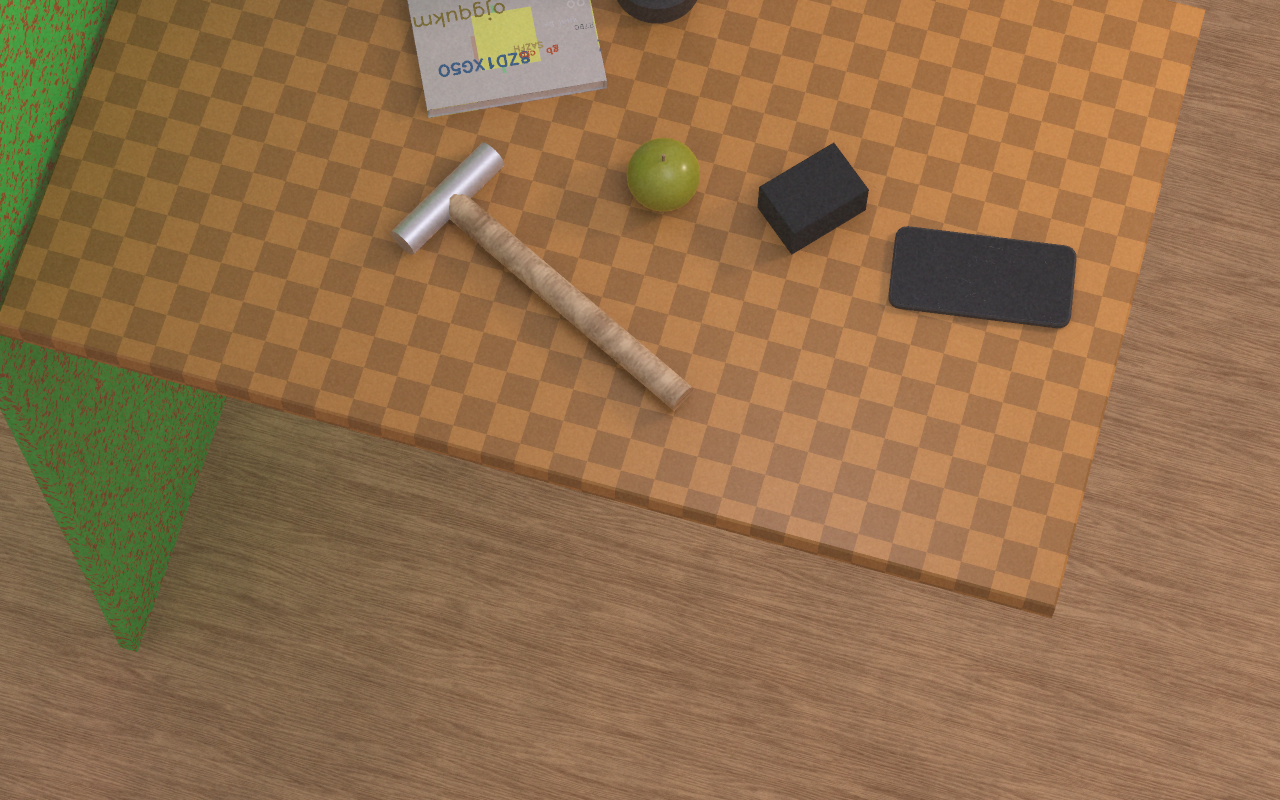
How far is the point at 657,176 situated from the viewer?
2.761 meters

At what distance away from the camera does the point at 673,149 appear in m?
2.769

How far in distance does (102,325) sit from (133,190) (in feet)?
0.407

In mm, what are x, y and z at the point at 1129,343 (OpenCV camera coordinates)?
(552, -64, 3773)

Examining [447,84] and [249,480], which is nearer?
[447,84]

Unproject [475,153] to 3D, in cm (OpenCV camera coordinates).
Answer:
(-13.8, -20.6, 280.1)

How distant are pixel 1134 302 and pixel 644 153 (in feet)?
3.826

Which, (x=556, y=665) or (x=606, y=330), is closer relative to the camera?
(x=606, y=330)

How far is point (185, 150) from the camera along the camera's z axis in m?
2.828

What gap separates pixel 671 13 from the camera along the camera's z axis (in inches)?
112.34

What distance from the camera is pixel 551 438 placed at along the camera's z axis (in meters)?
2.736

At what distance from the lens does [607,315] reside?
2.754 metres

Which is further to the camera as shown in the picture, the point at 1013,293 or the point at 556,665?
the point at 556,665

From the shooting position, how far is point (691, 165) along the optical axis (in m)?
2.771

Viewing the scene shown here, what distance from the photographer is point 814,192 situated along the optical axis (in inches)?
108.95

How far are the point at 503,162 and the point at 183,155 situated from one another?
272 mm
